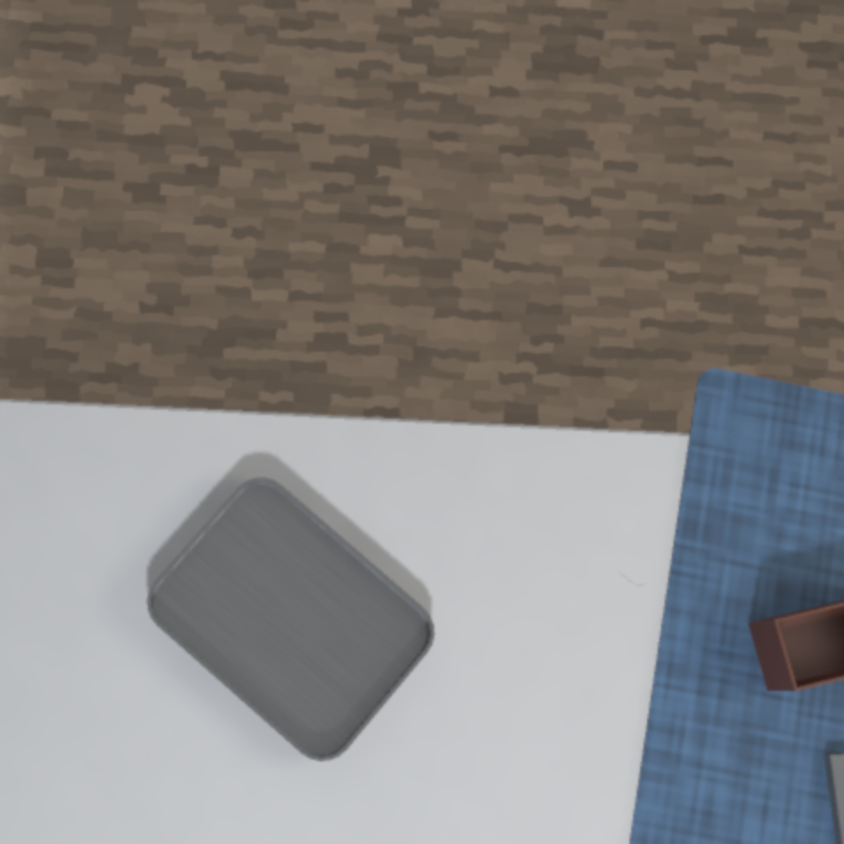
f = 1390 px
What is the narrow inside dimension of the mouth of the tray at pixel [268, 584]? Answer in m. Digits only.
0.10
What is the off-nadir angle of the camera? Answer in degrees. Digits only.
13
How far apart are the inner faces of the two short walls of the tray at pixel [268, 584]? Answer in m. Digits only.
0.13
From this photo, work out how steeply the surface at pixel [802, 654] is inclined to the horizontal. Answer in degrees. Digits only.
0
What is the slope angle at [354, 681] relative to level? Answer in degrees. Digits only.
0
